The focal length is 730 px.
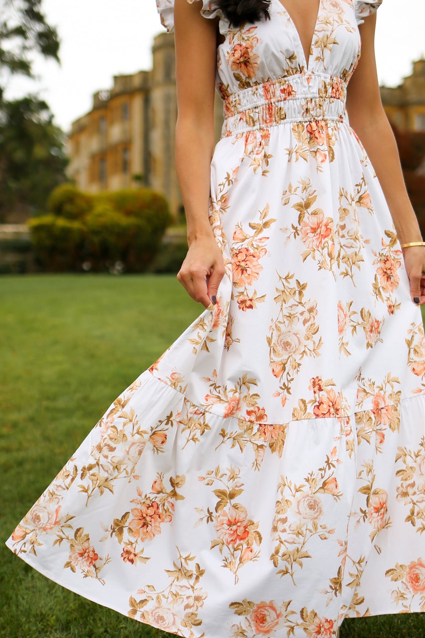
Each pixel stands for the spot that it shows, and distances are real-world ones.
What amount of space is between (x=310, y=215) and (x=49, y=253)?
56.5 feet

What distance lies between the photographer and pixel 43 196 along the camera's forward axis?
2751 cm

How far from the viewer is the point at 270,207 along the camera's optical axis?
65.1 inches

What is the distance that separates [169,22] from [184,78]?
0.66ft

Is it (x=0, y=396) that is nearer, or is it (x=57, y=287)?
(x=0, y=396)

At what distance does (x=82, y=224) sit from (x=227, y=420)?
16.6 metres

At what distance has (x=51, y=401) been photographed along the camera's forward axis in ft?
17.4

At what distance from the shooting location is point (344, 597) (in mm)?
1550

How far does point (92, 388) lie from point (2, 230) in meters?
16.0

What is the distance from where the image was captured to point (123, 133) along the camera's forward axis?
135 feet

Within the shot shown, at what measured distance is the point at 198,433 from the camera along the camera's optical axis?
1572mm

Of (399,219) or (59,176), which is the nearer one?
(399,219)

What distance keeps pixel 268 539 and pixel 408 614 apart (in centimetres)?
93

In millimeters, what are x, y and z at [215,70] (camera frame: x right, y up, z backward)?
(9, 591, -1810)

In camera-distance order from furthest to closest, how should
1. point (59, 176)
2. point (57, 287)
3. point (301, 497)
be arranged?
point (59, 176), point (57, 287), point (301, 497)

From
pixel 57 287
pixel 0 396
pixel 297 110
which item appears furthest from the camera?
pixel 57 287

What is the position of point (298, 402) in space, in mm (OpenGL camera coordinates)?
(183, -177, -1544)

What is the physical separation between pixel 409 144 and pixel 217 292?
15434mm

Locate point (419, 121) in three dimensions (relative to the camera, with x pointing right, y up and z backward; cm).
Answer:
(1097, 1037, -3927)

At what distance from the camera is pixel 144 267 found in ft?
58.7

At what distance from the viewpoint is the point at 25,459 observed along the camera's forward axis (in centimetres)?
399

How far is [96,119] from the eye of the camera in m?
46.3
